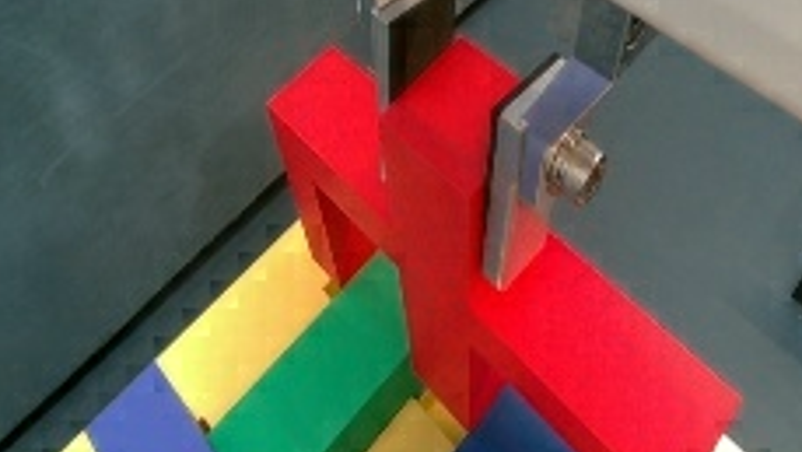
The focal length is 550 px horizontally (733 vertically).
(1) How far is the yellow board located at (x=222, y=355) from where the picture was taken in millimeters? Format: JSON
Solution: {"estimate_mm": 258}
